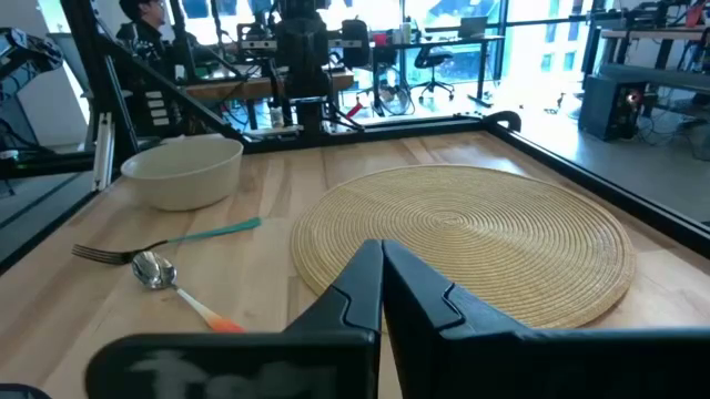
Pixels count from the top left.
<question>Which way should the camera turn, left or right, for the fork seen at (104, 256) to leave the frame before whatever is at the centre of the current view does?</question>
<answer>right</answer>
<question>Was the camera aimed too far left to have the spoon seen at (153, 269) centred?</question>
<answer>no</answer>
<question>Does dragging the spoon seen at (153, 269) rightward take it away from the middle of the image?</question>
<answer>no</answer>
